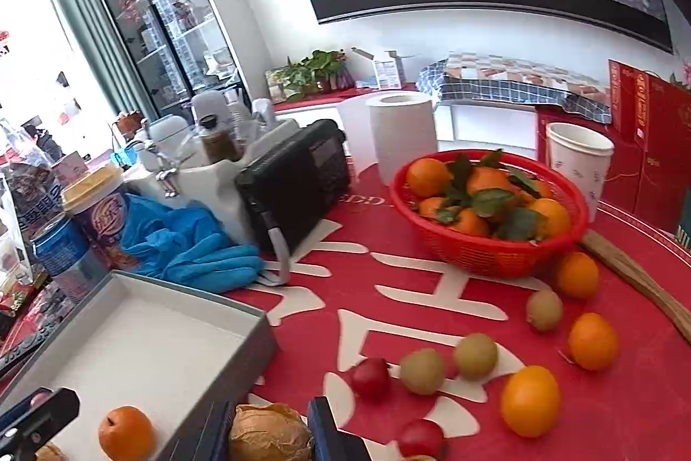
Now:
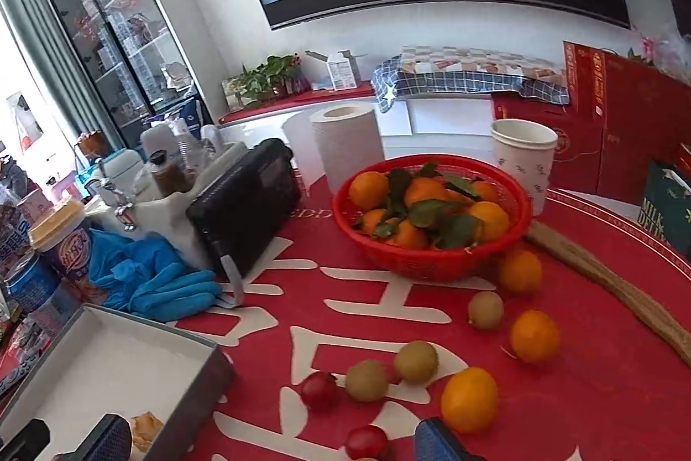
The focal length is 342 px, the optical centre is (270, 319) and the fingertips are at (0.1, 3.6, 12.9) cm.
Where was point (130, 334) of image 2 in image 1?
[163, 304]
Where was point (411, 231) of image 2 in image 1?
[473, 219]
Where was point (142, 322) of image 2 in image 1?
[179, 290]
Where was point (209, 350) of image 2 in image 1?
[255, 320]
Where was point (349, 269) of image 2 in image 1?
[401, 257]
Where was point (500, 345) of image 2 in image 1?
[557, 347]
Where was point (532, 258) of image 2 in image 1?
[590, 262]
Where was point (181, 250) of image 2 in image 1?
[224, 222]
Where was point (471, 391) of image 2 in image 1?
[536, 388]
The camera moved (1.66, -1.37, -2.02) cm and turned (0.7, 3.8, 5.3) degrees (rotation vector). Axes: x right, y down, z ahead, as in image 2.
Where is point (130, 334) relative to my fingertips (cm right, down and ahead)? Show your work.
Match in image 1: (163, 304)
Lens distortion: small
Corrected for the turn = (163, 304) rotated by (-0.7, -3.8, -5.3) degrees = (137, 319)
Shift in y = 319 - 334 = -15 px
Pixels from centre = 319 - 319 = 0 px
Depth = (focal length × move down - pixels from centre × move ahead) / shift = (342 × (-1.37) - 0 × (-2.02)) / (-15) = (-468.54 - 0) / (-15) = -468.54 / (-15) = 31.2 cm
Right of the camera ≈ -13.6 cm
Down from the camera ≈ 1.4 cm
From the fingertips = (right, down, depth) - fingertips = (-13.6, 1.4, 31.2) - (0.1, 3.6, 12.9) = (-13.7, -2.2, 18.3) cm
Between the fingers? no
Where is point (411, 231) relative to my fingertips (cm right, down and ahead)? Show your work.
Match in image 1: (473, 219)
Lens distortion: too large to triangulate
Depth by eye ≈ 22.6 cm
Right of the camera ≈ 10.2 cm
Down from the camera ≈ -6.4 cm
From the fingertips = (right, down, depth) - fingertips = (10.2, -6.4, 22.6) - (0.1, 3.6, 12.9) = (10.1, -10.0, 9.7) cm
Between the fingers? no
